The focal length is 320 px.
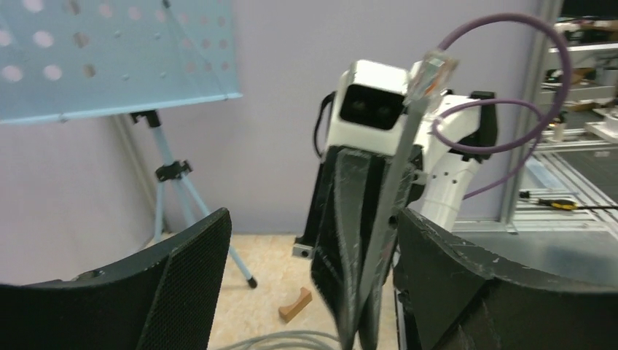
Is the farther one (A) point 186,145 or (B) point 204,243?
(A) point 186,145

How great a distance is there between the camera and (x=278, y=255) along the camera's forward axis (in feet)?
2.710

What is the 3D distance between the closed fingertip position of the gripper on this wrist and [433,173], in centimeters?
43.3

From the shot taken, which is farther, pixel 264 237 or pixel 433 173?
pixel 264 237

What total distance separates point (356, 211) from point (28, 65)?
19.18 inches

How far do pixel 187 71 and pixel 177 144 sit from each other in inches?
13.38

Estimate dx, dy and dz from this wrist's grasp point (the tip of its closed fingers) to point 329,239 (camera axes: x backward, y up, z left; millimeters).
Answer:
(-74, -26, -11)

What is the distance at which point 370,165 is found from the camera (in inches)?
8.53

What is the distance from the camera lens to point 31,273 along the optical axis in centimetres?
65.1

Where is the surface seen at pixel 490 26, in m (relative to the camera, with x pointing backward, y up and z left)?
(-0.628, 0.300, -0.355)

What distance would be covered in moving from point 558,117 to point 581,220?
501mm

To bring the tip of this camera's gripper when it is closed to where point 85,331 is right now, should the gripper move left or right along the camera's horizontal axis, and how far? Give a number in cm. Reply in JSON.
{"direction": "left", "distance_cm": 4.1}

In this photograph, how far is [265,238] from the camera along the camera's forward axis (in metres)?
0.895

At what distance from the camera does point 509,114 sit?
69.9 centimetres

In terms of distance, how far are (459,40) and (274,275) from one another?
0.668 meters

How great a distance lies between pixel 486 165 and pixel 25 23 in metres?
0.893

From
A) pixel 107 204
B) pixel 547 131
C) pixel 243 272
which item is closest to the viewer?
pixel 243 272

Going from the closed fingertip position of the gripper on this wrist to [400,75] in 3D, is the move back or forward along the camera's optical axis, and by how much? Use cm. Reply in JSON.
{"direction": "forward", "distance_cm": 5.8}

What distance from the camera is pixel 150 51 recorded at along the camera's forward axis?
0.533 m

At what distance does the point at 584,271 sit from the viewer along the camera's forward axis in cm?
65.8

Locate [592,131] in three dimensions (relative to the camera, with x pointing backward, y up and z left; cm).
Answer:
(-115.2, 16.1, -103.2)

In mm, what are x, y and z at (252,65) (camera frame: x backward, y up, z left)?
(-742, 258, 145)

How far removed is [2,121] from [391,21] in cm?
66.8

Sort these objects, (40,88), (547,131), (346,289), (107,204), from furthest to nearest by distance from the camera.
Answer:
(547,131), (107,204), (40,88), (346,289)

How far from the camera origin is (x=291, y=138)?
0.816 metres

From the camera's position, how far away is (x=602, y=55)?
0.730 metres

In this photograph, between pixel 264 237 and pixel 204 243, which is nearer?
pixel 204 243
